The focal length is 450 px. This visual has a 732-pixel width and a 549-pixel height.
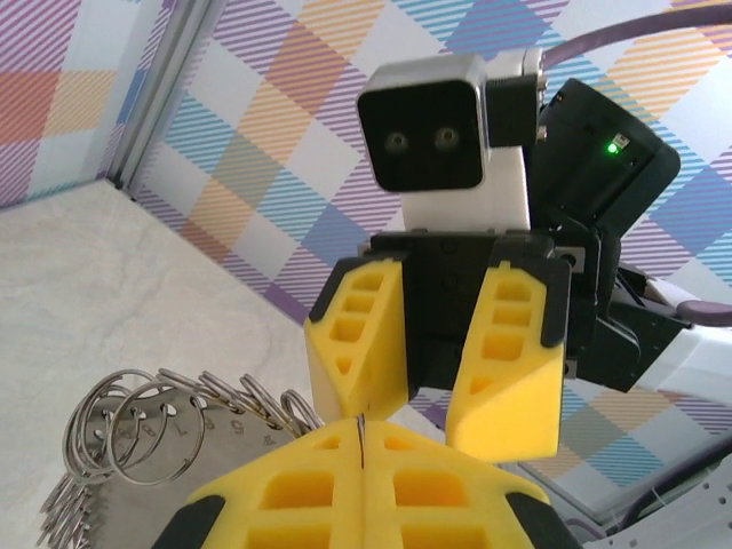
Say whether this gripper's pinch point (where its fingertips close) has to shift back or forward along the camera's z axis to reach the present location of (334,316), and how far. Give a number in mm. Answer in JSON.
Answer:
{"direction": "forward", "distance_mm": 55}

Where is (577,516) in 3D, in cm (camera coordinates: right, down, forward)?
(38.0, 42.1, 77.7)

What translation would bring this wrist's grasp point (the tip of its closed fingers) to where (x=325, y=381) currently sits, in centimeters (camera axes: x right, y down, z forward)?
(-1.1, -0.5, 3.7)

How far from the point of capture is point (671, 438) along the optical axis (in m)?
0.721

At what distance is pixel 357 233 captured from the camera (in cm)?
69.4

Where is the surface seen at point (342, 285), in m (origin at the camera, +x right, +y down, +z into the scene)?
(-0.006, 0.003, 0.160)

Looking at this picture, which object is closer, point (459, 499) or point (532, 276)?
point (459, 499)

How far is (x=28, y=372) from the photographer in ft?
1.345

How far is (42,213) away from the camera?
552 mm

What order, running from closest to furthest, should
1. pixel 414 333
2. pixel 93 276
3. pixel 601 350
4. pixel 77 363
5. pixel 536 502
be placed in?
pixel 536 502 < pixel 414 333 < pixel 601 350 < pixel 77 363 < pixel 93 276

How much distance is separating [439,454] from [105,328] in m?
0.509

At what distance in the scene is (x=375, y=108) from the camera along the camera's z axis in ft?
0.518

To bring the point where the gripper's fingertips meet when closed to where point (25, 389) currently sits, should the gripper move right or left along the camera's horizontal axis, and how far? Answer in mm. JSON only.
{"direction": "left", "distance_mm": 300}

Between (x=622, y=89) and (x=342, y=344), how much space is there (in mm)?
575

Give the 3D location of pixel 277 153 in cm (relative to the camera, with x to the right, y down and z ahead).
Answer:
(-12.3, -18.2, 67.0)

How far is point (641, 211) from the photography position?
0.226 metres

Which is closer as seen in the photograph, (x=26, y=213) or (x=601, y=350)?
(x=601, y=350)

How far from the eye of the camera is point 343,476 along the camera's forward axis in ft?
0.225

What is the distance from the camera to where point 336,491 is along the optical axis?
0.065 metres

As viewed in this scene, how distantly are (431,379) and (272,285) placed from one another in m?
0.599

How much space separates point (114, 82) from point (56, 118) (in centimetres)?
9.1

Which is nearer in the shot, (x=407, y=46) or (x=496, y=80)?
(x=496, y=80)

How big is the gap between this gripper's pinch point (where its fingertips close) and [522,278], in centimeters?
8.0

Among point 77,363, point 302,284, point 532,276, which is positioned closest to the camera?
point 532,276

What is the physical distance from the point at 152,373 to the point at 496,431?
46.0 cm

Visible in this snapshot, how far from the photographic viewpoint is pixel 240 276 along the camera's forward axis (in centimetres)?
77.1

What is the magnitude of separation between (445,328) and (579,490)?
799 millimetres
